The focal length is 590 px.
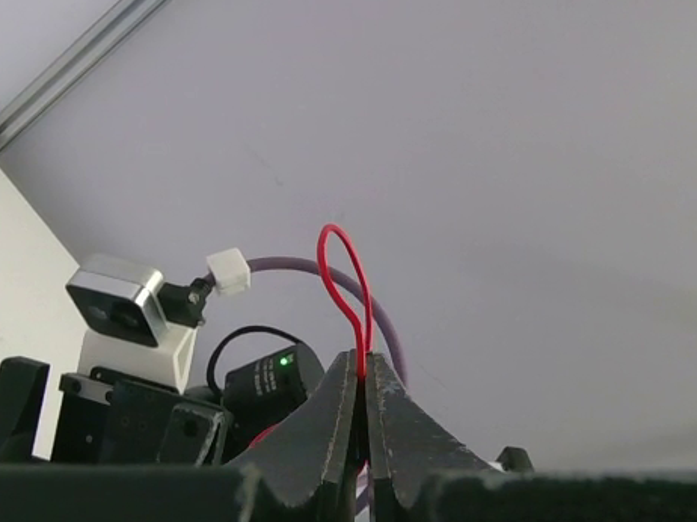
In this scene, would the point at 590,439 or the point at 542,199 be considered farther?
the point at 590,439

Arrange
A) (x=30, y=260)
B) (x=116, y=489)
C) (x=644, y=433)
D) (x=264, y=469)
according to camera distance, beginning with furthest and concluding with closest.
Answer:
(x=644, y=433) → (x=30, y=260) → (x=264, y=469) → (x=116, y=489)

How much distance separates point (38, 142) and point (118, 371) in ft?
2.174

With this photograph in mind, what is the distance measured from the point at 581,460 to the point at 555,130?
1.575ft

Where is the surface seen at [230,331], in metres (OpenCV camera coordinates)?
(-0.176, 0.105, 0.887)

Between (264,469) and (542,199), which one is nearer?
(264,469)

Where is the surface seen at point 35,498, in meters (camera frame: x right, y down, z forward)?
(-0.017, 0.013, 0.032)

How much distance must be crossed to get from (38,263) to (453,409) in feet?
1.958

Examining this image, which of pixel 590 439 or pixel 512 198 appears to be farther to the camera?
pixel 590 439

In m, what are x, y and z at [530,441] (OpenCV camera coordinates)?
(0.269, 0.266, 0.850)

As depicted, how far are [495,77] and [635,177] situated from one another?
21.6 cm

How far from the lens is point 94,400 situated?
0.302 metres

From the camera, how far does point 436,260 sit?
31.69 inches

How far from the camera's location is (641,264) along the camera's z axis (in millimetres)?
761

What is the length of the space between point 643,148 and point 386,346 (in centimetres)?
42.3

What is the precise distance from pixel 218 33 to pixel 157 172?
0.203m

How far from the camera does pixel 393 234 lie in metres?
0.806

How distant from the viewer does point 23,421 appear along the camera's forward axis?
28.6cm

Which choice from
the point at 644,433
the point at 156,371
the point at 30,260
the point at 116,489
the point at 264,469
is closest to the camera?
the point at 116,489

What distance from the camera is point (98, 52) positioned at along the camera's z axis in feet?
2.583

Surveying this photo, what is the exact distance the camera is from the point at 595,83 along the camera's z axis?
2.348ft

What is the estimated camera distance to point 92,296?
0.284 m

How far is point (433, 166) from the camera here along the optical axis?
0.774m
